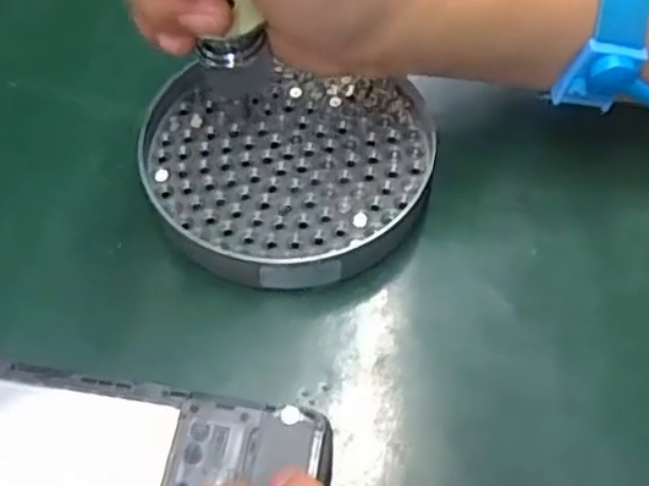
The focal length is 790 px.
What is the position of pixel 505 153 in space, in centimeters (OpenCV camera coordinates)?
(7.5, -3.7, 33.0)

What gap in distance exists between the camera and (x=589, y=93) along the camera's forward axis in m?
0.30

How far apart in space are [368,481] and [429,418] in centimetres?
3.1

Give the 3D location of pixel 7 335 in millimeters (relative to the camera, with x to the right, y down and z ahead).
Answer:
(-115, 34, 283)

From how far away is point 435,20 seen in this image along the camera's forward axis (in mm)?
267

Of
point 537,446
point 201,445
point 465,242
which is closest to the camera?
point 201,445

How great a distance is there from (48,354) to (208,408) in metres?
0.07

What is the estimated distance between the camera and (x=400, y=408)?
271 mm

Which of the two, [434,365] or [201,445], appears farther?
[434,365]

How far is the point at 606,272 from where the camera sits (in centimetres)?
29.6

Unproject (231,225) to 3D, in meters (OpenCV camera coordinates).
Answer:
(-0.036, -0.007, 0.300)

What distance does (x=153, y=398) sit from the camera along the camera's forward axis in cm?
24.8

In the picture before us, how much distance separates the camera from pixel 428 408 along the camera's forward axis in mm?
271

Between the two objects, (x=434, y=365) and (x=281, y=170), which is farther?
(x=281, y=170)

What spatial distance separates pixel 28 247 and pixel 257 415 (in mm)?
129

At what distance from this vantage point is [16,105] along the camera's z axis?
0.34 meters

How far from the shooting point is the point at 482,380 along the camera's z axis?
27.5 cm

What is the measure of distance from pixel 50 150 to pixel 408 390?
7.12 inches

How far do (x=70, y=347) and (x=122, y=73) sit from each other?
0.425 ft

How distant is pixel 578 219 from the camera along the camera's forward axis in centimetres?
31.6

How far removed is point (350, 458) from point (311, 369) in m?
0.04

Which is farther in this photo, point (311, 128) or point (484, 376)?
point (311, 128)

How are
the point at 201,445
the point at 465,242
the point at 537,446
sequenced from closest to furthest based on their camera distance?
the point at 201,445
the point at 537,446
the point at 465,242
